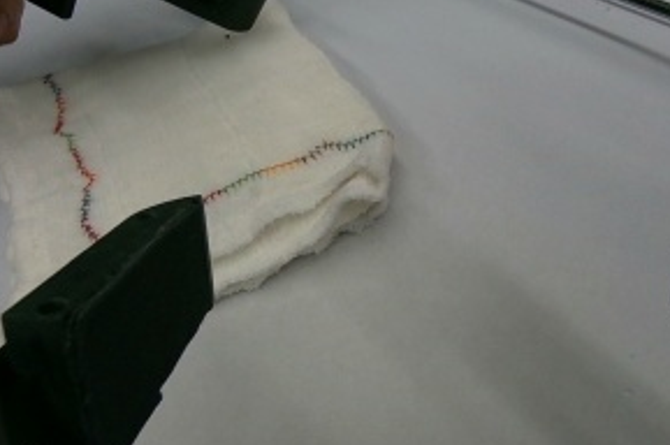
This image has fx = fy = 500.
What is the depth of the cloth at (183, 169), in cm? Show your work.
Actual size ≈ 15.5 cm
Edge pixels: (12, 224), (372, 109)
Size in the image = sqrt((372 - 12)^2 + (224 - 109)^2) = 378 px
Depth = focal length * actual size / size in the image = 500 * 15.5 / 378 = 20.5 cm
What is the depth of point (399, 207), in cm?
17.9
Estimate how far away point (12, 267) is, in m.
0.191
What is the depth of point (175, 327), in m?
0.080
